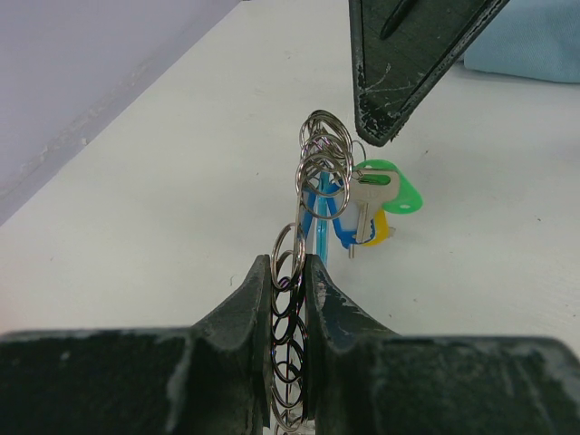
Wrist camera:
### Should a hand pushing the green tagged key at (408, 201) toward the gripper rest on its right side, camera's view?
yes

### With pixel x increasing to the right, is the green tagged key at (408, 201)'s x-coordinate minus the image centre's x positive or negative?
positive

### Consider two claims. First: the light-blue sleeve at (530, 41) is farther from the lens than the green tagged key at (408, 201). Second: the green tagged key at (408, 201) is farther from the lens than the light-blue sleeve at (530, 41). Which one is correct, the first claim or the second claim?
the first claim

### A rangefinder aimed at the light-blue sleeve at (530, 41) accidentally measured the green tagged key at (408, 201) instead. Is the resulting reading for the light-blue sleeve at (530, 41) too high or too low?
too low

